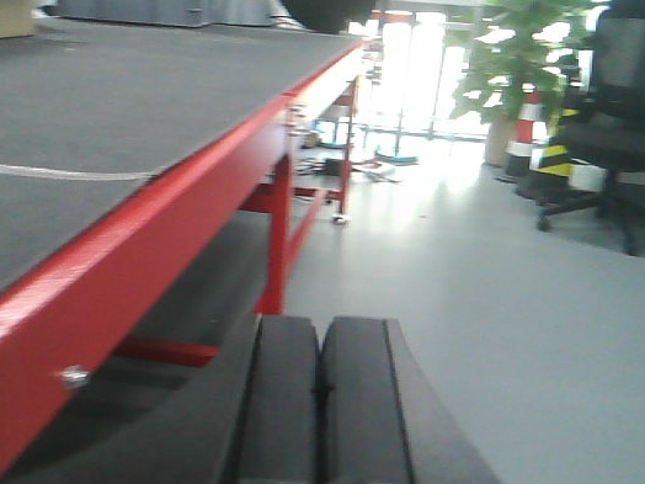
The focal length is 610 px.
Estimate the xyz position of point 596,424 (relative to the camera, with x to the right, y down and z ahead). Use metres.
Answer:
(0.685, 0.456, 1.564)

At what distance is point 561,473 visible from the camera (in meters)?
1.368

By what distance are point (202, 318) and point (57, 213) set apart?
134.6 cm

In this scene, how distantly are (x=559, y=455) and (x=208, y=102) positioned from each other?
110.1 cm

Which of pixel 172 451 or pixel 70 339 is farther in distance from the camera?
pixel 70 339

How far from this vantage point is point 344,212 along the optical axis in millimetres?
2666

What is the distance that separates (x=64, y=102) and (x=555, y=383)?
1414mm

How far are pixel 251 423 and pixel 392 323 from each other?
0.129ft

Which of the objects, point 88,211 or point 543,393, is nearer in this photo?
point 88,211

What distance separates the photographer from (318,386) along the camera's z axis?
10.1cm

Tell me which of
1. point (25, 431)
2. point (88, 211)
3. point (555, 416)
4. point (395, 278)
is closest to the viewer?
point (25, 431)

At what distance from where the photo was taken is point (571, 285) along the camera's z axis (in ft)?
7.510

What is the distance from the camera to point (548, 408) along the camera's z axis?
159.2 centimetres

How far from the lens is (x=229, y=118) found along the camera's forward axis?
947 mm

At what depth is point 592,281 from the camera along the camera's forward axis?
2.337 m

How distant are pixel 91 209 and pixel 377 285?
1.676 meters

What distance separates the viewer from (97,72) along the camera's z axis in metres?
1.274

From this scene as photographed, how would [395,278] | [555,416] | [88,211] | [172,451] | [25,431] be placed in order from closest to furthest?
[172,451] → [25,431] → [88,211] → [555,416] → [395,278]

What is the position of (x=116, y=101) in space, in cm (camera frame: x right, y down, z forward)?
(-34.4, -23.5, 100.8)

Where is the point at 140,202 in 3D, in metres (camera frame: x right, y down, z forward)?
(-0.180, -0.039, 0.601)

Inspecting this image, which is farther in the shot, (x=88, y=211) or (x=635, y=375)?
(x=635, y=375)

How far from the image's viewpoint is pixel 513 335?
1900 millimetres

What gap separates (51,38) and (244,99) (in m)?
1.015
